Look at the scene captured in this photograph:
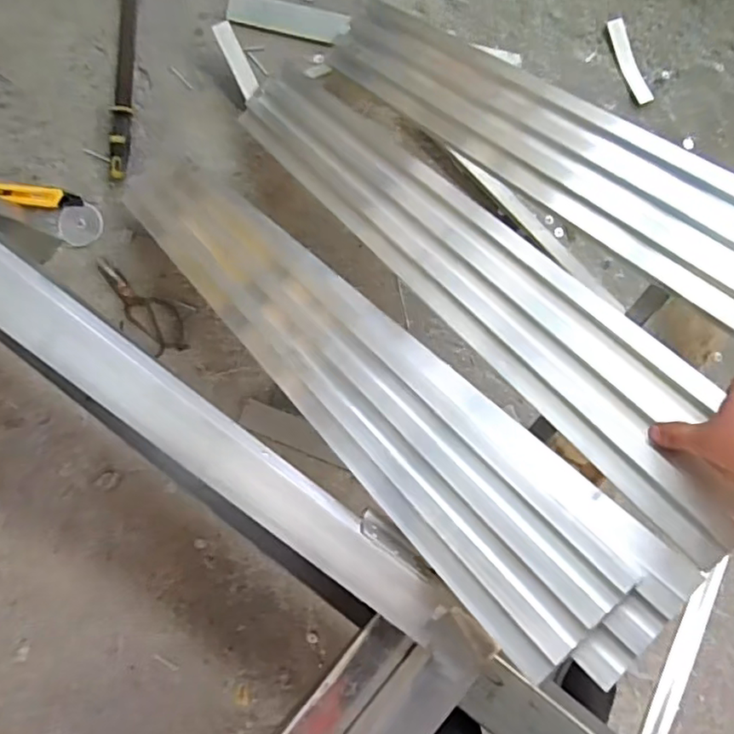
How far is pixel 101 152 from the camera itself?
1.048m

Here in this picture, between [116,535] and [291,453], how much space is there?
338mm

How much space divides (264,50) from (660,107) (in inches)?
27.26

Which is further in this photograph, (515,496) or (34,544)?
(34,544)

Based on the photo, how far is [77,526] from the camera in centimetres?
105.4

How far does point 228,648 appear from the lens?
1052 millimetres

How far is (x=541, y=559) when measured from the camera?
0.506 meters

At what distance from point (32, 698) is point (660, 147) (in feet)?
4.177

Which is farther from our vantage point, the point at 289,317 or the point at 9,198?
the point at 9,198

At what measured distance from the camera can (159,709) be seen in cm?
105.5

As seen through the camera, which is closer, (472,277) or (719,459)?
(719,459)

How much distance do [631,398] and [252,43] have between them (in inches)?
33.94

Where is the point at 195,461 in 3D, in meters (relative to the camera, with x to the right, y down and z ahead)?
(-0.162, 0.090, 0.568)

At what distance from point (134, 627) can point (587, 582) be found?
857 mm

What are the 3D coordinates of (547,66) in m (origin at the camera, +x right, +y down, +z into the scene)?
(0.318, -0.527, 1.027)

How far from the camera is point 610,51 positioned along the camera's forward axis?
1.028 m

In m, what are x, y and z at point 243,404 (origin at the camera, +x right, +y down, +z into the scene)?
(-0.213, 0.064, 1.030)

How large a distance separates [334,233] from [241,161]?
7.66 inches

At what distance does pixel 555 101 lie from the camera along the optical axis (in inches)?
29.18

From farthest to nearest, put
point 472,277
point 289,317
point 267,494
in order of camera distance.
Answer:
point 289,317 → point 472,277 → point 267,494

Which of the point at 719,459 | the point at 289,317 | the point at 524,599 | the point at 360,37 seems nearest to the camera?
the point at 719,459

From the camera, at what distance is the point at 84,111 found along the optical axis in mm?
1029

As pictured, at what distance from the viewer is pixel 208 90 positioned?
1023 mm
